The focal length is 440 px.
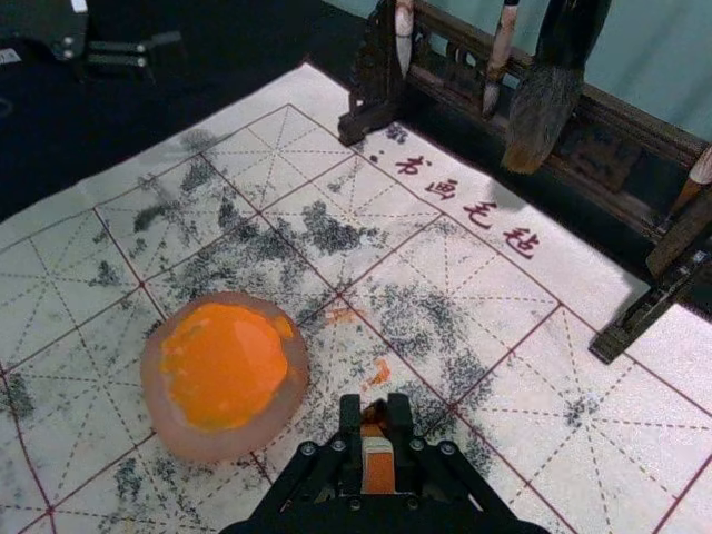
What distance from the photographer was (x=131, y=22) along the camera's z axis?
0.533 meters

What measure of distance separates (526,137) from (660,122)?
0.060m

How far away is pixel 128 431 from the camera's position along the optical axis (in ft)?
0.814

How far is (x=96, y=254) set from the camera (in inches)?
12.78

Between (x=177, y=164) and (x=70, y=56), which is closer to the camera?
(x=70, y=56)

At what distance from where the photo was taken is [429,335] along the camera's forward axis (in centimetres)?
26.6

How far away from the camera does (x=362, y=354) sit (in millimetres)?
263

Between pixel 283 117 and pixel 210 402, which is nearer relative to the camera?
pixel 210 402

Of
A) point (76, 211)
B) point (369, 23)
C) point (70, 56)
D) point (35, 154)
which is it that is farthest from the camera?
point (35, 154)

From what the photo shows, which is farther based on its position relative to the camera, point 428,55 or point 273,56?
point 273,56

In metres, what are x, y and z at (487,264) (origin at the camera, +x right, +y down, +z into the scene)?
(0.089, -0.002, 0.290)

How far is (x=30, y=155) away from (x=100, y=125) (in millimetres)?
66

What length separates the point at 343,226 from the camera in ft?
1.058

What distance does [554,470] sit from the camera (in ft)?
0.714

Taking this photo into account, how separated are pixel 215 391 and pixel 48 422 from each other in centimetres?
10.6

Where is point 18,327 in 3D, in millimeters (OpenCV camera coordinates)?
(-227, 41, 294)

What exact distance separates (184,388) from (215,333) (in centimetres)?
3.6

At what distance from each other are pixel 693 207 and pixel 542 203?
0.115 meters

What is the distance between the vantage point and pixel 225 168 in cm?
36.9

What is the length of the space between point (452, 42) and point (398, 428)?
242 millimetres

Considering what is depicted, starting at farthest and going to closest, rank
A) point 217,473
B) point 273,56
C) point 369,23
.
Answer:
point 273,56, point 369,23, point 217,473

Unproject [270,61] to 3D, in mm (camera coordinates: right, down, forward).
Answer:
(-87, -217, 459)

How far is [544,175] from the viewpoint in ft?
1.084
